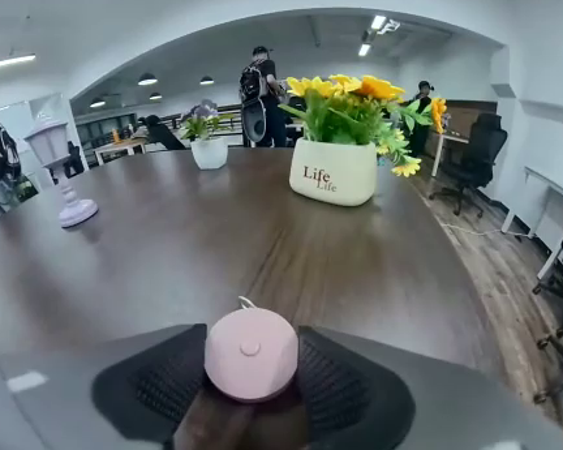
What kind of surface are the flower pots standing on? They are standing on a dark brown tabletop with a smooth, slightly shiny finish.
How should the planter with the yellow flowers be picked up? By the pot, gently, keeping it upright
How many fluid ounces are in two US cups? 16 fluid ounces
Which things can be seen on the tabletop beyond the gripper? Two potted flower arrangements and a small lamp-shaped ornament
What's the range from the camera to point (385, 244)? 188 millimetres
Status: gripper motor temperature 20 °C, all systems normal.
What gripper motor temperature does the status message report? The status message reports a gripper motor temperature of 20 °C.
Is point (141, 181) nearer to the camera than the tape measure at (252, 352), or the other way round? the tape measure at (252, 352)
